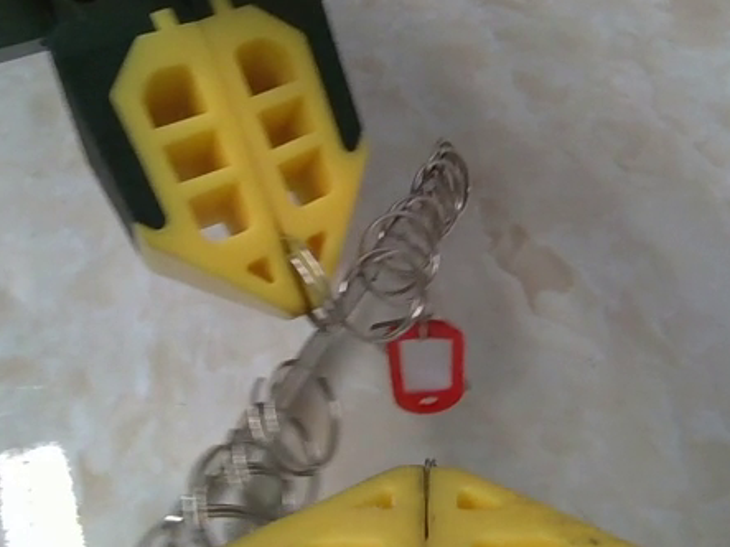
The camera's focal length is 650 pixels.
The spot at pixel [196, 228] is it farther from camera than the spot at pixel [83, 473]? (yes/no)
No
Which is more close to camera, the spot at pixel [124, 297] or the spot at pixel [269, 60]?
The spot at pixel [269, 60]
What's the range from the camera to the spot at pixel [455, 261] (millimetres)? No need to be exact. Say it as you would aloud.
Two hundred eighty-three millimetres
Estimate the camera's range to the spot at pixel [483, 7]. In millimetres, please. No need to be exact. Say it as you would aloud.
Three hundred seventy-five millimetres
i need the depth for the spot at pixel [577, 458]
In millimetres, please. No need to be exact. Say it as you would aloud.
Two hundred thirty-five millimetres
